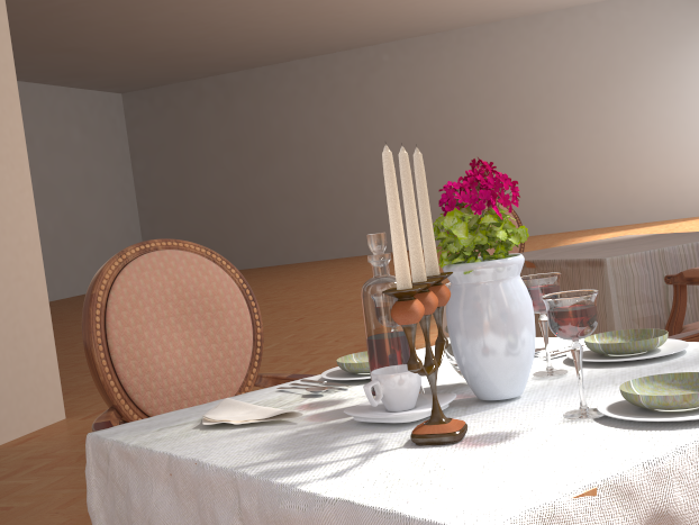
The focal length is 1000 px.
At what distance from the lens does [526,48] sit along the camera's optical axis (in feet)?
59.8

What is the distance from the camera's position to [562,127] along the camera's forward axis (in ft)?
59.6

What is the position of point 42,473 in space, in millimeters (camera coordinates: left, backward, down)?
(1305, -4216, 897)

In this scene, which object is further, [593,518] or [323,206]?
[323,206]

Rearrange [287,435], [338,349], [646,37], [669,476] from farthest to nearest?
[646,37] > [338,349] > [287,435] > [669,476]

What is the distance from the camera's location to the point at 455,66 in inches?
735

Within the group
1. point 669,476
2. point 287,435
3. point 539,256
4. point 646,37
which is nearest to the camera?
point 669,476

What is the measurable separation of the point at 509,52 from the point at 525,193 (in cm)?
262

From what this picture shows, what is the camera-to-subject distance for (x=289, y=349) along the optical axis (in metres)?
7.17

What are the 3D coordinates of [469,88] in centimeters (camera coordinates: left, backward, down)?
(-223, -1863, -326)

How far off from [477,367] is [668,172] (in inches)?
685

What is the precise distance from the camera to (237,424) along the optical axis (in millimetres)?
1317

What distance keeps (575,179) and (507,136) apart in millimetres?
1481

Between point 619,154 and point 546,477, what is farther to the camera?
point 619,154

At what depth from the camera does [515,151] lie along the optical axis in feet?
60.6

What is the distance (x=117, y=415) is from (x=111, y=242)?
18.6m

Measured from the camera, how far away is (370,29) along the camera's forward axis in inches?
686

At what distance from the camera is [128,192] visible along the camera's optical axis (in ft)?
68.4

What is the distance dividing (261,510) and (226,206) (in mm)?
19636

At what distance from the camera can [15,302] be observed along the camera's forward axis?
5.19 m

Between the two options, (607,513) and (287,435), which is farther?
(287,435)

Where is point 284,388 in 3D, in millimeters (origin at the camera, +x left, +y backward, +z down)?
(98, -1514, 191)

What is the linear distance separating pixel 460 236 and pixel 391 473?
1.08 ft
